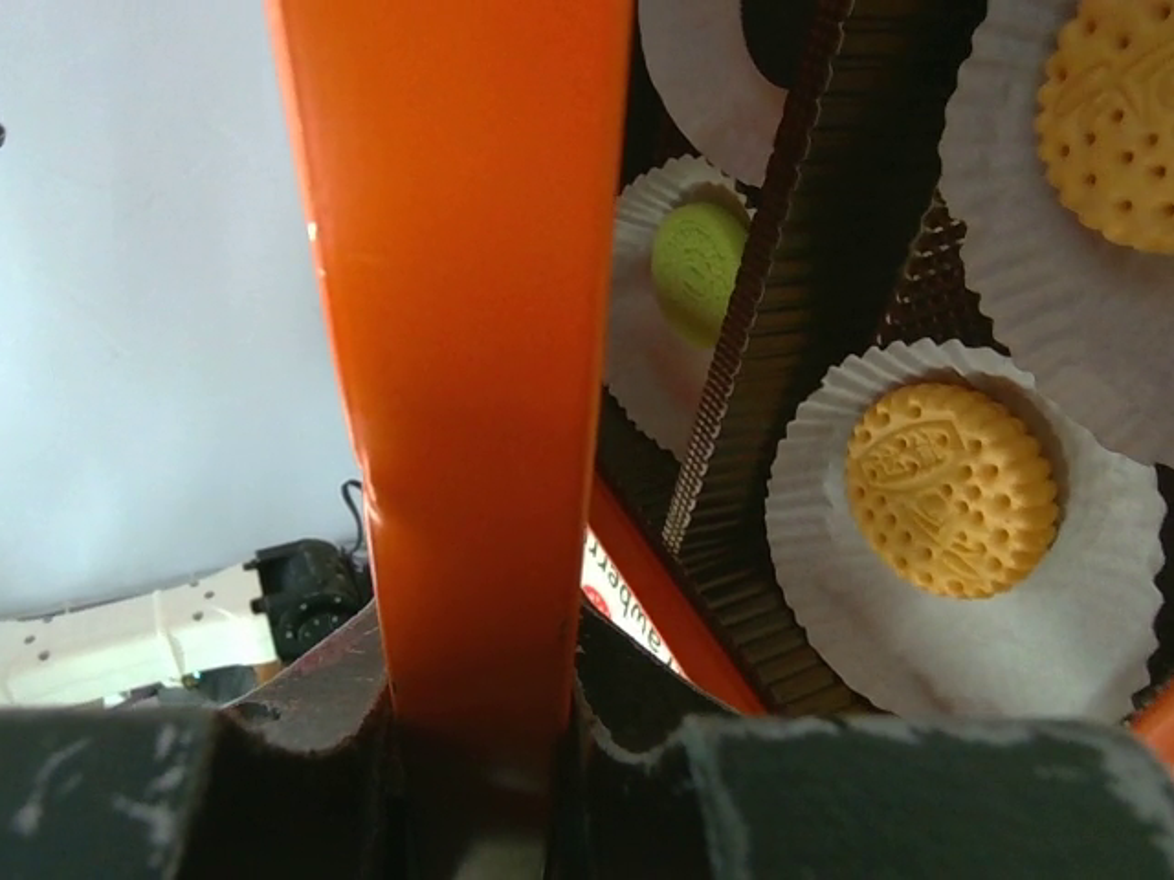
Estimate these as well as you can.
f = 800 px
(1) Starting a slow downward pan at the top of the picture, which would a viewer see before the other: the white connector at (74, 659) or the orange cookie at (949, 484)?
Solution: the orange cookie
(2) In a camera coordinate system whose z axis points into the scene, would the orange cookie sit at a higher z than the white connector?
Solution: no
(3) Suppose a radar at the camera lens pinged once. Would the echo off the white connector arrive after the echo off the orange cookie?
Solution: yes
(4) Scanning the image from right to left, is the orange cookie passed before the white connector?
Solution: yes
(5) Which side should I shove the white connector from, right or left, so it slides out of the frame across the closer side edge?
Solution: right
(6) Treated as a south-up map, would the orange cookie lie to the north of the white connector?
Solution: no
